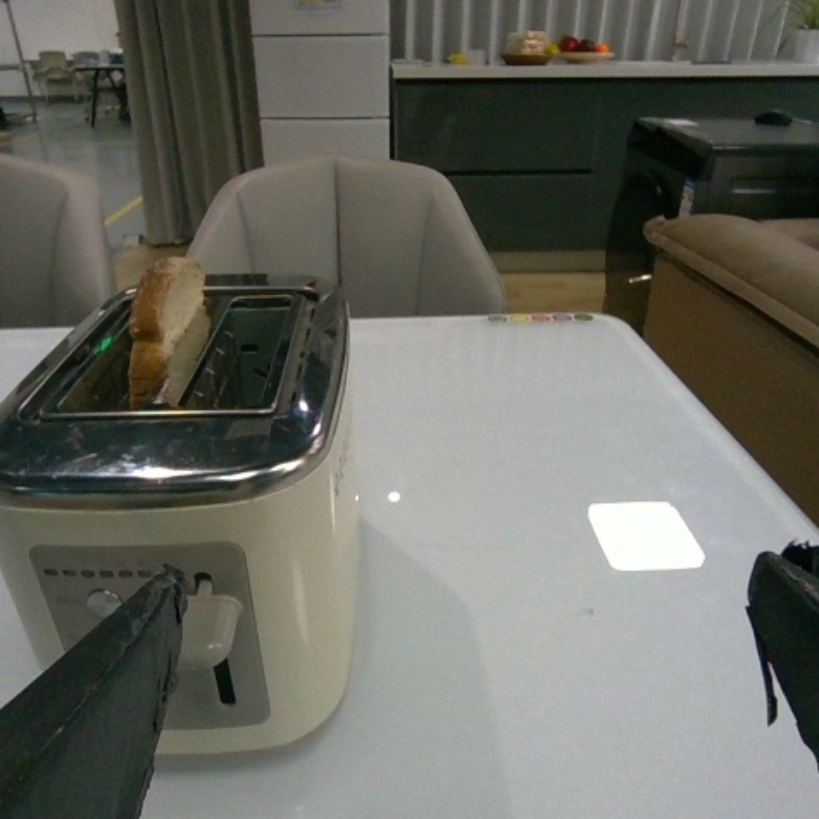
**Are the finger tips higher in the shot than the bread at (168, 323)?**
No.

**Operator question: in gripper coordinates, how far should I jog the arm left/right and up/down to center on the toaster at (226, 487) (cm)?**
The gripper should go 6.5 centimetres left and 7.6 centimetres down.

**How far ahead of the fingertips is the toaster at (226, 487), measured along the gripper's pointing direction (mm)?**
Approximately 128 millimetres.

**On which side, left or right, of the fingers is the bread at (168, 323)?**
Left.

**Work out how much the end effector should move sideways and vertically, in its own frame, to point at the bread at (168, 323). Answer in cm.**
To center the bread at (168, 323) on the tool axis, the gripper moves 11.5 centimetres left and 5.7 centimetres down.

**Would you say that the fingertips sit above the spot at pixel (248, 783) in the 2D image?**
Yes.

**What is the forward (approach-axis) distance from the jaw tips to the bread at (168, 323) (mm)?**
Roughly 240 millimetres.

